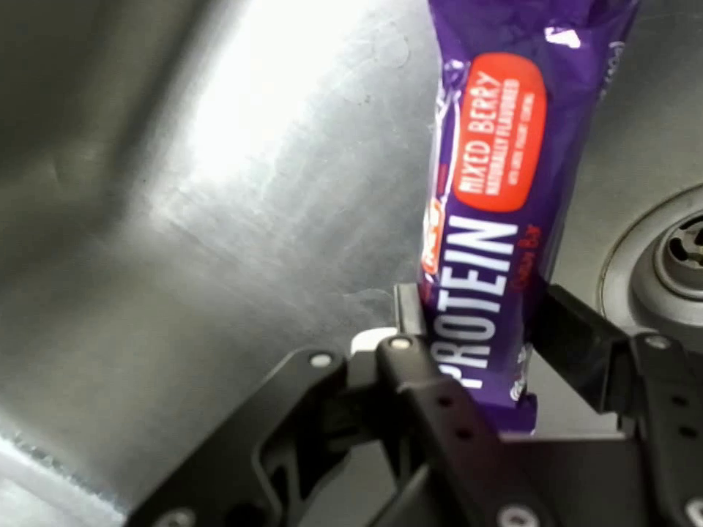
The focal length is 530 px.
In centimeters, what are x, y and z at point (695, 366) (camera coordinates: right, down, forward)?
(7.7, 2.3, 11.5)

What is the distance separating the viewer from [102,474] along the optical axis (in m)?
0.206

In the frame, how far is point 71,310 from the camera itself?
234 millimetres

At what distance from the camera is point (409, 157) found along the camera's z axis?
235 millimetres

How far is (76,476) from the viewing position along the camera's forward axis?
20.2cm

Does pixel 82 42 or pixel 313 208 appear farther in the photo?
pixel 313 208

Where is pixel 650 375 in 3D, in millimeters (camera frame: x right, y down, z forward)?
(57, 21, 99)

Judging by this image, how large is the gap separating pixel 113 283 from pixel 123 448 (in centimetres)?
7.7

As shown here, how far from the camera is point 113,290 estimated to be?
25.3cm

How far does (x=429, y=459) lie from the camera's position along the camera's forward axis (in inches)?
3.36

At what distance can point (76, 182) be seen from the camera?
0.837 ft

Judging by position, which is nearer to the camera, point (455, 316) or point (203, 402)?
point (455, 316)

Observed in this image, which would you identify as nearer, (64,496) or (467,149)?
(467,149)

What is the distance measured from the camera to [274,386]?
0.363 ft

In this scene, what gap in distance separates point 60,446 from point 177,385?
51 mm

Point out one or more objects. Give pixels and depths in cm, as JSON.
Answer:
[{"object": "candy bar", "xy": [496, 219], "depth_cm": 13.0}]

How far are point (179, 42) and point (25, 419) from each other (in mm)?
158

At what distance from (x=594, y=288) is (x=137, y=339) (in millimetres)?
213
